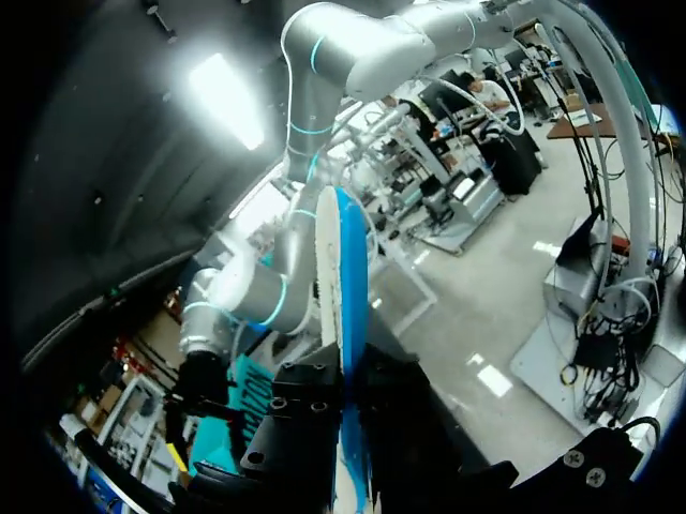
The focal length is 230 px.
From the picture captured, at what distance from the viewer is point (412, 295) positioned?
5.587ft

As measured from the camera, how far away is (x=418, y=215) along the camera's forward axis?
2.713 metres

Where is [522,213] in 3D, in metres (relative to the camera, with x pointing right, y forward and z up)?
(1.334, 1.350, 0.385)

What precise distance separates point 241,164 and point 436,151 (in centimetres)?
394.3

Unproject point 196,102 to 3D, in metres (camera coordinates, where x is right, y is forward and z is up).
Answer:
(-1.798, 1.679, 1.894)

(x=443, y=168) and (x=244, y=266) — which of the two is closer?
(x=244, y=266)

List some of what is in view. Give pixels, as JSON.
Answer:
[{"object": "insole", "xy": [345, 311]}]

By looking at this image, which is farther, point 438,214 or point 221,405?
point 438,214

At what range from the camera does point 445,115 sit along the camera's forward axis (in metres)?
1.568

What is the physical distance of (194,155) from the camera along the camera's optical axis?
253.7 cm

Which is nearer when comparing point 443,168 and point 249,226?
point 443,168

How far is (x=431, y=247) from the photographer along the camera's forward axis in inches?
79.88

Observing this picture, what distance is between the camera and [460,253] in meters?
1.639

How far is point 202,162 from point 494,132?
3.921 metres

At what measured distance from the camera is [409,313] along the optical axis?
5.177 feet

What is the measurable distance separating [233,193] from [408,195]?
3.609 meters

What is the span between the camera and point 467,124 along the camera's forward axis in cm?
146.5

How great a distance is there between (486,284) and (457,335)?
38.5 cm
